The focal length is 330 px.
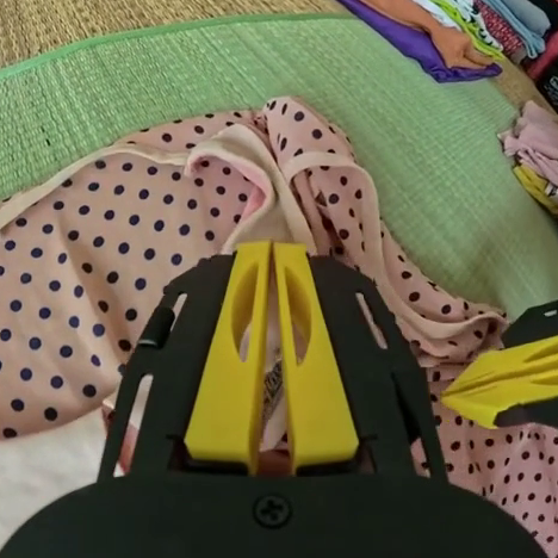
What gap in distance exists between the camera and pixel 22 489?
0.129 m

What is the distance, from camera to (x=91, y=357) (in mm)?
180

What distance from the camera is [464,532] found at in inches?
1.73

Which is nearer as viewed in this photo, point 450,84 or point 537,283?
point 537,283

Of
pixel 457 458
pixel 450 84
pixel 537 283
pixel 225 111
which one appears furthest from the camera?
pixel 450 84

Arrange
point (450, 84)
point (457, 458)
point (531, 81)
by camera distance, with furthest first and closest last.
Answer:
point (531, 81) → point (450, 84) → point (457, 458)

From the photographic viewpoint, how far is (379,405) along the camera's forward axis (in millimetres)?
71

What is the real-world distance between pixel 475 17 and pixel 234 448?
2.038 feet

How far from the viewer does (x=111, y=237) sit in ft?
0.680

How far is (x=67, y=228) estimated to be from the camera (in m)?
0.198

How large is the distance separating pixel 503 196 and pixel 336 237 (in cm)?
34.0

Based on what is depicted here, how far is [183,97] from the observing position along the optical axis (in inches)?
10.95

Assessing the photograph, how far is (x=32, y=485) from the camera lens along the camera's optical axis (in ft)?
0.433

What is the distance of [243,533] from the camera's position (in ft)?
0.150

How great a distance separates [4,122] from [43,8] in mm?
210

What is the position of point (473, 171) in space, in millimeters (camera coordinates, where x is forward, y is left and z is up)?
(407, -273, 147)

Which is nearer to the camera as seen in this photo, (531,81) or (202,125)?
(202,125)

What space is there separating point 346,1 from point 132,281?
625mm

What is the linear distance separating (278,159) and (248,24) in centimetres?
27.3

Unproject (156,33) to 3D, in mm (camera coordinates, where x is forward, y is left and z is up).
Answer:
(300, 138, 274)

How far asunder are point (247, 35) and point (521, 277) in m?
0.458

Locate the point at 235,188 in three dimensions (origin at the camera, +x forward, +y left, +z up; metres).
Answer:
(0.238, 0.032, 0.066)
